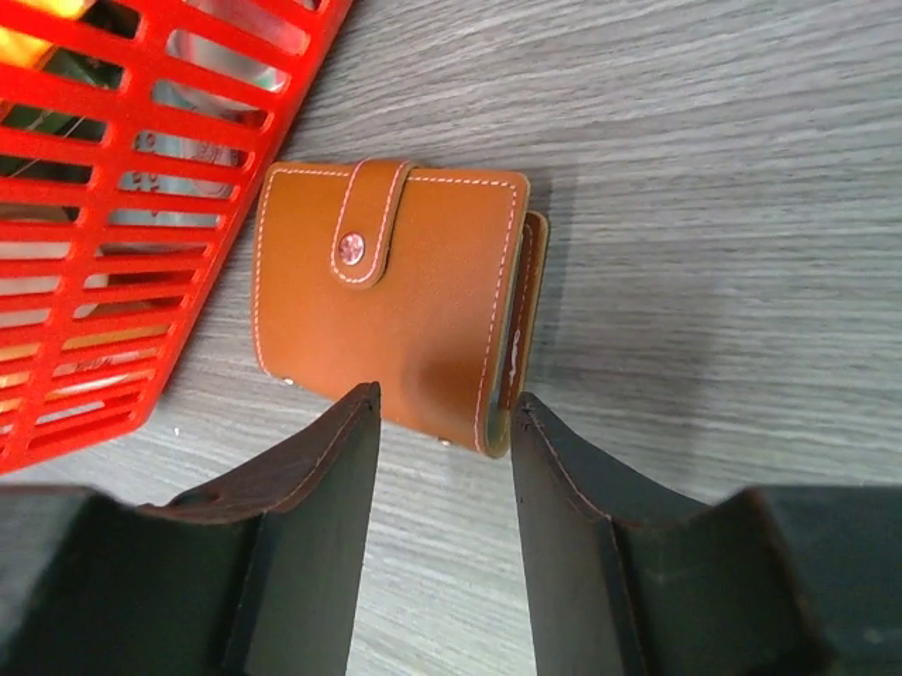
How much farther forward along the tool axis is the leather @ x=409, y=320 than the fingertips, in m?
Something like 0.025 meters.
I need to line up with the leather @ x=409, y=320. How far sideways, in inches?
I'd say 0.4 inches left.
